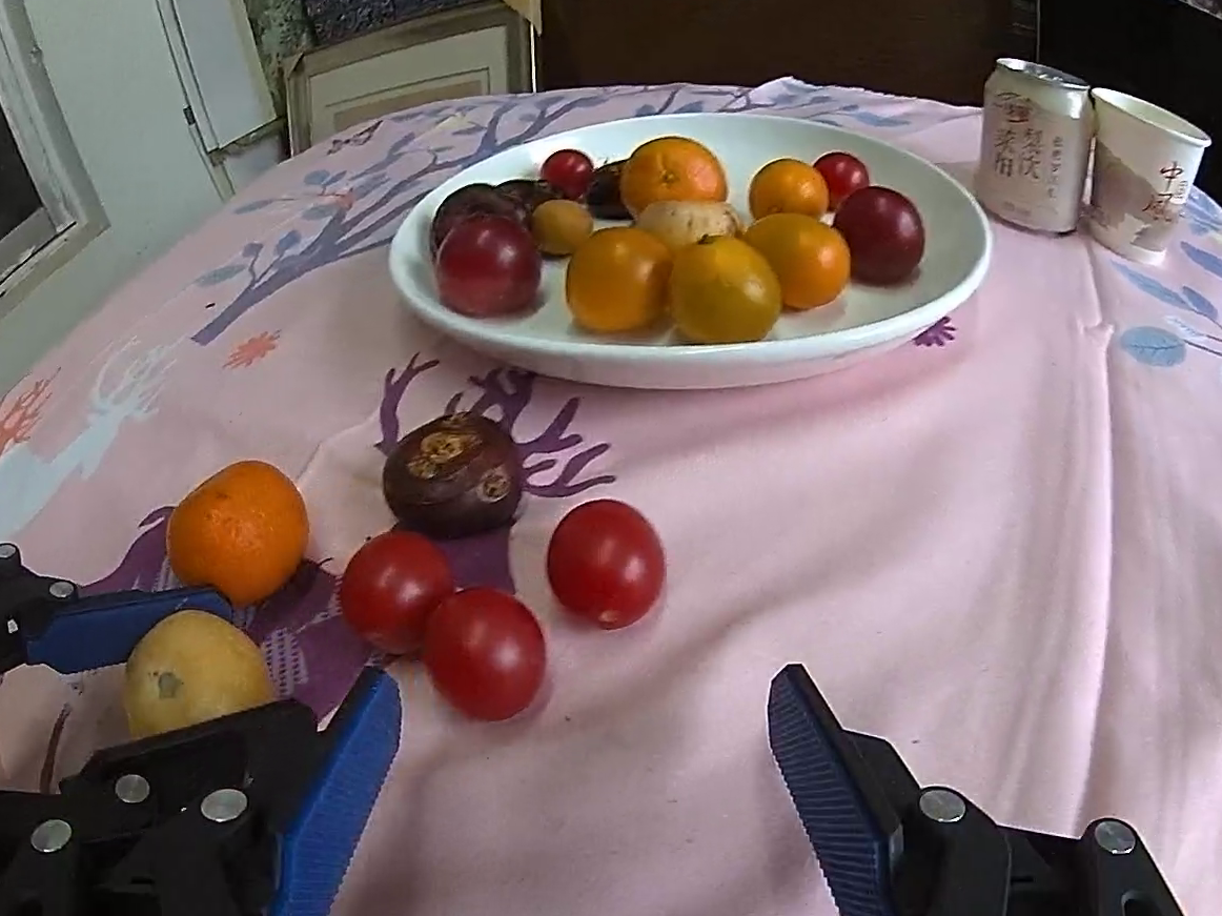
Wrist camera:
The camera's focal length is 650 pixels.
**Question:** Which direction in the image, down or up, should the cherry tomato @ <486, 649> be moved toward the white plate @ <859, 307>?
**Answer:** Up.

**Question:** In the picture, is the orange fruit @ <241, 530> further left or further right than the white plate @ <859, 307>?
**Answer:** Left.

**Question:** In the picture, does the path from the white plate @ <859, 307> to the orange fruit @ <241, 530> go down or up?
**Answer:** Down.

**Question:** Determine if the orange fruit @ <241, 530> sits right or left of the cherry tomato @ <486, 649> in the picture.
**Answer:** Left.

**Question:** With fingers that open to 1cm, is the cherry tomato @ <486, 649> too wide for the gripper to close around it? Return a boolean.
**Answer:** True

**Question:** to bring the white plate @ <859, 307> to the cherry tomato @ <486, 649>, closer to camera or farther from camera?
**Answer:** Closer.

